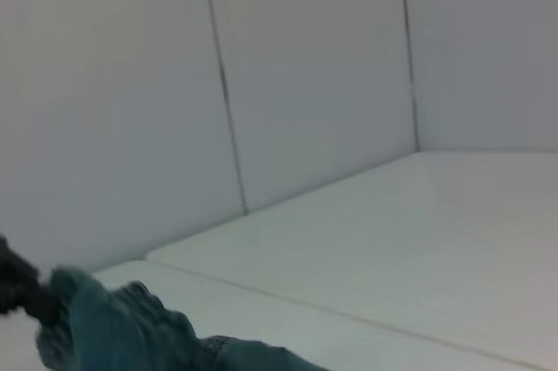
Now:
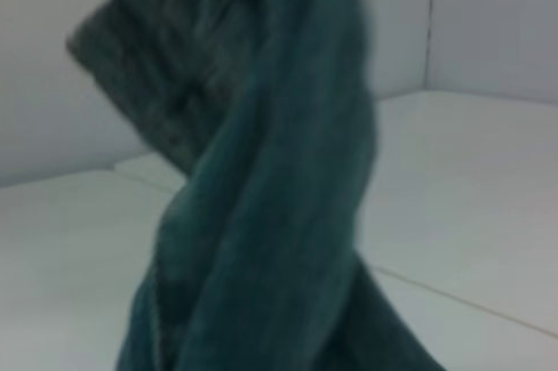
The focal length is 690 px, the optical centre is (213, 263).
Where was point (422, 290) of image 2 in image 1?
[398, 332]
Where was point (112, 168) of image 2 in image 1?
[143, 257]
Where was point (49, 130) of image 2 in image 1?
[88, 234]
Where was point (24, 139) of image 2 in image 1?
[68, 245]
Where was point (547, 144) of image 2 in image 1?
[519, 190]
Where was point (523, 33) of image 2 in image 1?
[492, 93]
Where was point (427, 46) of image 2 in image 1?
[410, 113]
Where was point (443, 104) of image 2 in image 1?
[431, 163]
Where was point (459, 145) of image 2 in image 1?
[441, 201]
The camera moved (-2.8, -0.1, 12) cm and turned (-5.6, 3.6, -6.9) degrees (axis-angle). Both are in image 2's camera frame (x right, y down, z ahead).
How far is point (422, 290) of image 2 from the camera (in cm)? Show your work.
Match in image 1: (398, 332)
Lens distortion: small
With the camera's turn undone = (398, 332) rotated by (5.6, -3.6, 6.9) degrees = (346, 283)
Disparity in x = 346 - 422 = -76 px
Pixels from centre = 346 - 213 = 133 px
Depth = (focal length * move right - pixels from centre * move ahead) / disparity = (690 * (-2.8) - 133 * 12) / (-76) = (-1932 - 1596) / (-76) = -3528 / (-76) = 46.4 cm
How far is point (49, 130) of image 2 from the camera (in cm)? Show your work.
Match in image 1: (88, 234)
Lens distortion: small
With the camera's turn undone = (88, 234) rotated by (5.6, -3.6, 6.9) degrees = (50, 147)
Disparity in y = 147 - 130 = 17 px
Pixels from centre = 147 - 263 = -116 px
Depth = (focal length * move down - pixels from centre * move ahead) / disparity = (690 * (-0.1) - (-116) * 12) / 17 = (-69 - (-1392)) / 17 = 1323 / 17 = 77.8 cm
